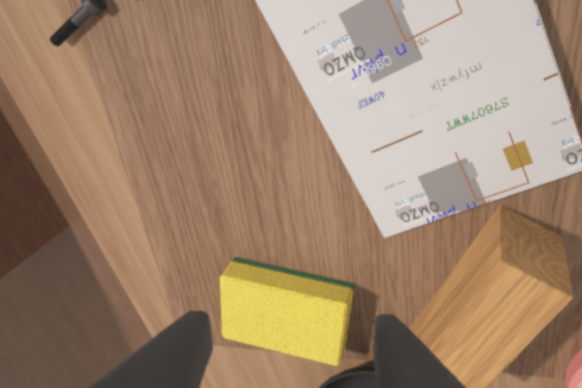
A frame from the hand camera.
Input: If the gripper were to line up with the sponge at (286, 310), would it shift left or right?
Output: left
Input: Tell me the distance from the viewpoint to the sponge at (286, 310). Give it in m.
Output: 0.436
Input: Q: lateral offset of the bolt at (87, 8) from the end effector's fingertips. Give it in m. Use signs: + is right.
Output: -0.156
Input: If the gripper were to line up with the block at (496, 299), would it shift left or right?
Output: right
